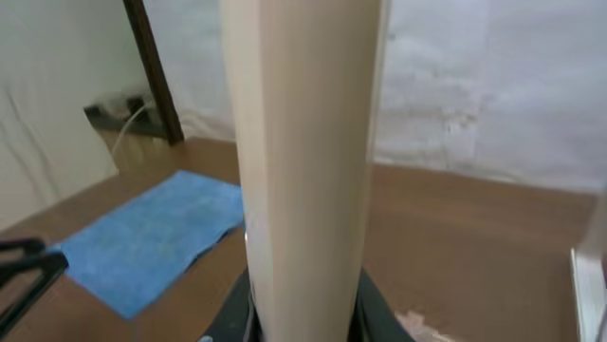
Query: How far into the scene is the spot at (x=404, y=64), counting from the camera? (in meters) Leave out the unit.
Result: 0.539
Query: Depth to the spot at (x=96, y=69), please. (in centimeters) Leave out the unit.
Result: 150.7
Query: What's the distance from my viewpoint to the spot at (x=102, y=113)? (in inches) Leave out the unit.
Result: 57.3
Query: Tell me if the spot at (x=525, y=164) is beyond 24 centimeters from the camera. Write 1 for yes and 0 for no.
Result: 1
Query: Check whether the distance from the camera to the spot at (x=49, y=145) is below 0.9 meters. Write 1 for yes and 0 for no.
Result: 0
